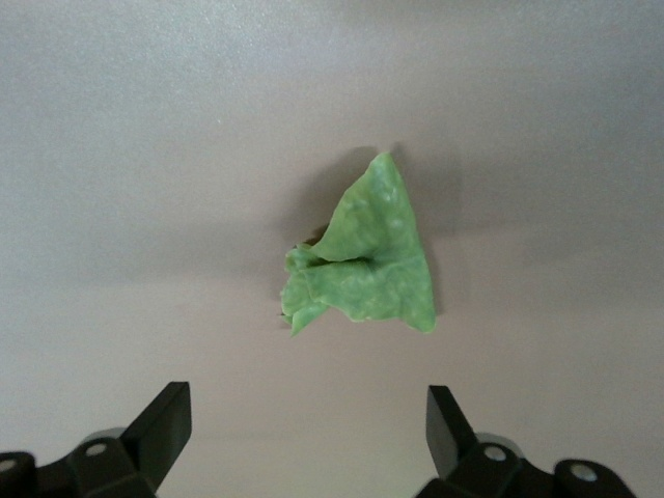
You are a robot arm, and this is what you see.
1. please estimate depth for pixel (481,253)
Approx. 23.2 centimeters
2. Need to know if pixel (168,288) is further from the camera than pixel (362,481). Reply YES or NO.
NO
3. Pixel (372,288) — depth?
Approx. 23.6 centimeters
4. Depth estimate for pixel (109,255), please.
Approx. 25.0 centimeters
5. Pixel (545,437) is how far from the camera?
Approx. 31.8 centimeters
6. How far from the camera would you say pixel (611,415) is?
Approx. 29.9 centimeters
